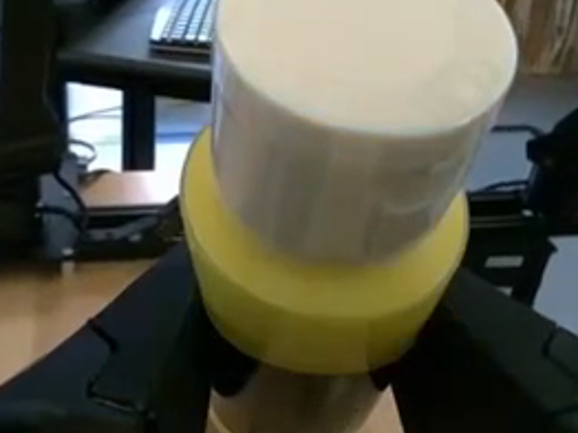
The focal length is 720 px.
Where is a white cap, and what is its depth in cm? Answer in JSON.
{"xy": [362, 38], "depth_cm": 6.1}
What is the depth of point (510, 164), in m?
2.956
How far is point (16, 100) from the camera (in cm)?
59.1
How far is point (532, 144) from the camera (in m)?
0.821
